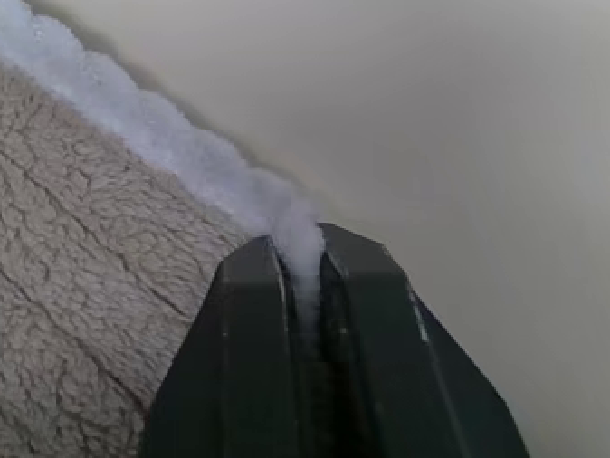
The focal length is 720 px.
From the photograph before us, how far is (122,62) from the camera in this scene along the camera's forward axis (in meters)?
0.10

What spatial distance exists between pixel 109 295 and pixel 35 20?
0.05 m

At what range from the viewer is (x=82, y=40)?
104mm

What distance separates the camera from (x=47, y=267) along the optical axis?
0.09 m

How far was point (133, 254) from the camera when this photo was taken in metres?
0.09

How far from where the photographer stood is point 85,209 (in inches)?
3.71

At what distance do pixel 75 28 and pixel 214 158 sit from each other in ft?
0.10

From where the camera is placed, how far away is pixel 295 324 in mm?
76

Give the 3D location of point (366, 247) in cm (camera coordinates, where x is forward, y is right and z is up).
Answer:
(8.5, 0.7, -0.2)

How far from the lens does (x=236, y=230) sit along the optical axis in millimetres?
95

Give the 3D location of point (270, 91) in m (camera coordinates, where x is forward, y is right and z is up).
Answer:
(0.107, -0.005, 0.021)

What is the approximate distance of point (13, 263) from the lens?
0.09 meters

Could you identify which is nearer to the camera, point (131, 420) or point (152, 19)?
point (131, 420)

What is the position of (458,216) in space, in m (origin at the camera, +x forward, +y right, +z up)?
(0.105, 0.022, 0.002)

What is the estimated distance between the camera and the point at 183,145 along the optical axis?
3.90 inches

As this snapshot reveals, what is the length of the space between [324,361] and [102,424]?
0.03m

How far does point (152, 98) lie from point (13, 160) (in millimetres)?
22

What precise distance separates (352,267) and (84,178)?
4.2cm

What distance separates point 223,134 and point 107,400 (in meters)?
0.04
